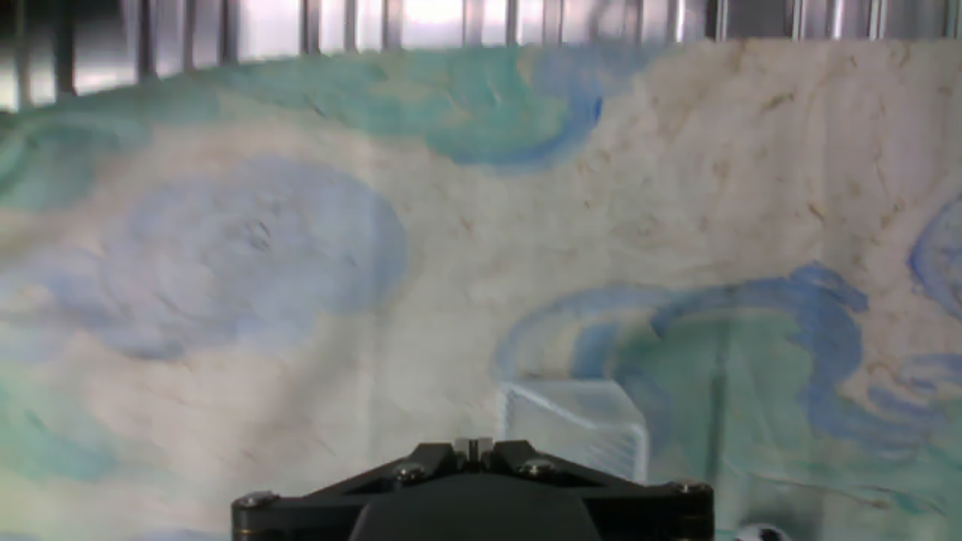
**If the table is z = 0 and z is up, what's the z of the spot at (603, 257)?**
around 0.0 centimetres

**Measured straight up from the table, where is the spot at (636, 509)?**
around 22.9 centimetres

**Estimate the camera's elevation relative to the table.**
around 33.9 centimetres

